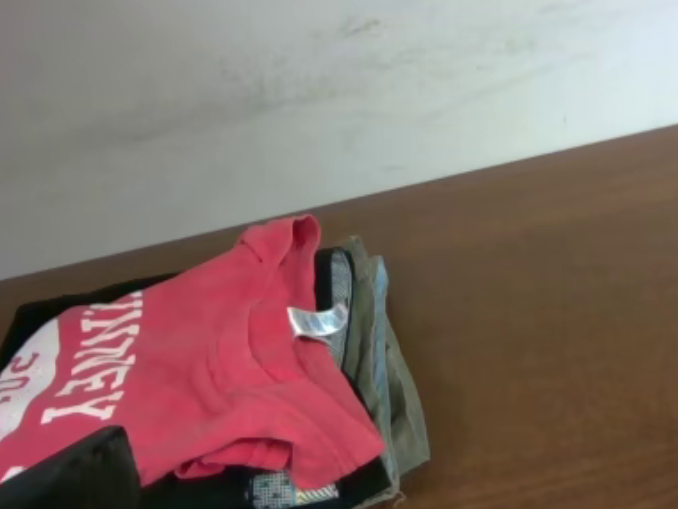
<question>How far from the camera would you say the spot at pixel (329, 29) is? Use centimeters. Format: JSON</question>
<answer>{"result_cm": 55.6}</answer>
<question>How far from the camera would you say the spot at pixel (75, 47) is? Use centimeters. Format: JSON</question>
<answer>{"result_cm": 58.6}</answer>
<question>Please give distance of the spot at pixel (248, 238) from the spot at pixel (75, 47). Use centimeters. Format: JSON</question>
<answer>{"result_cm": 31.3}</answer>
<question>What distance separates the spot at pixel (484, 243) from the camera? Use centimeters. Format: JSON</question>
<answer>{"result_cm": 48.1}</answer>
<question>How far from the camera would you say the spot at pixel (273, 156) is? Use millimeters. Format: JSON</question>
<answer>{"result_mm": 624}</answer>
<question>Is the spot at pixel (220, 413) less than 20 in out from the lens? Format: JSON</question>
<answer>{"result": true}</answer>
